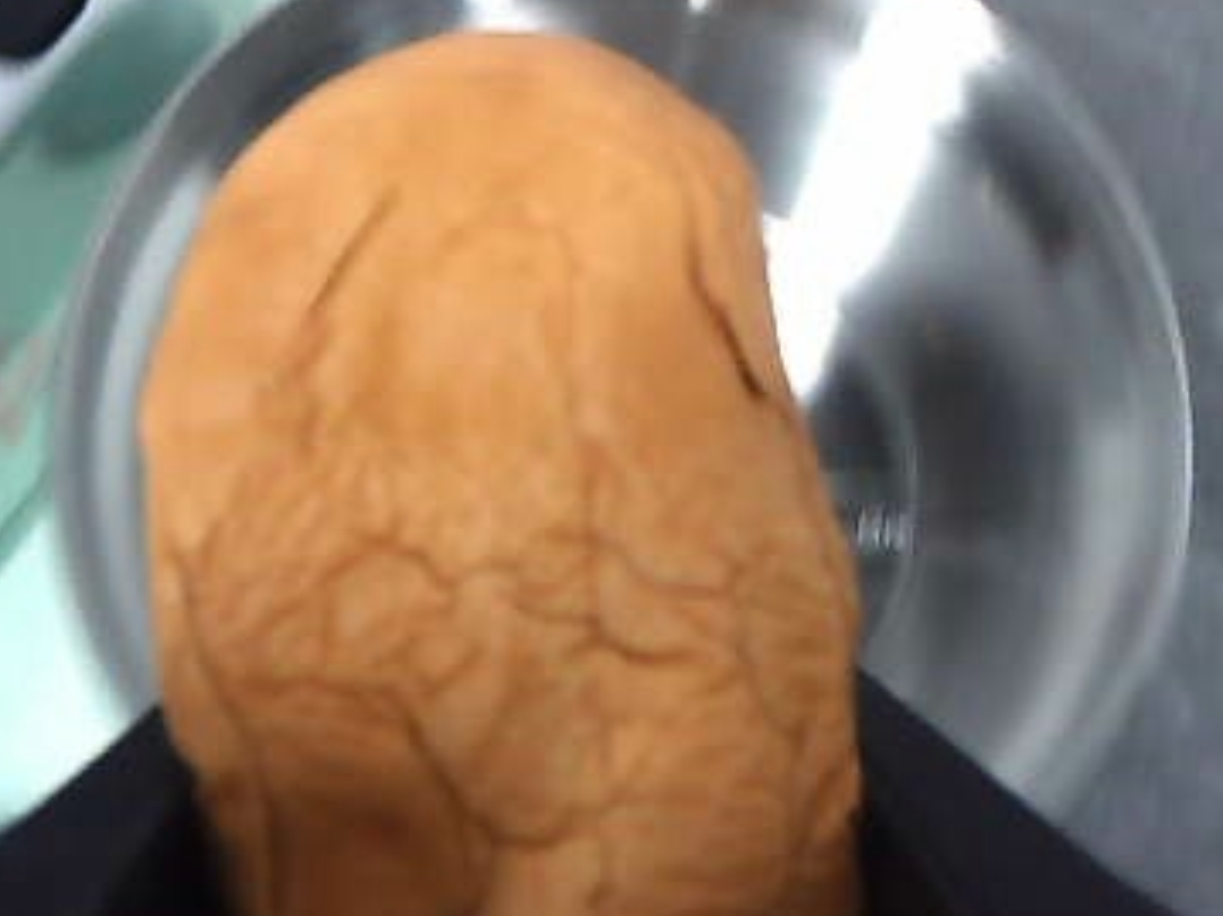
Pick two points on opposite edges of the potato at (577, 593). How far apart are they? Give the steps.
Real size ≈ 4.3 cm
Opposite edges: (159, 629), (848, 571)
Apparent size = √((848 − 159)² + (629 − 571)²) = 691 px
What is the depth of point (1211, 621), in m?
0.34
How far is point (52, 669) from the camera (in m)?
0.28
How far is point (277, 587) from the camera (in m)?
0.09
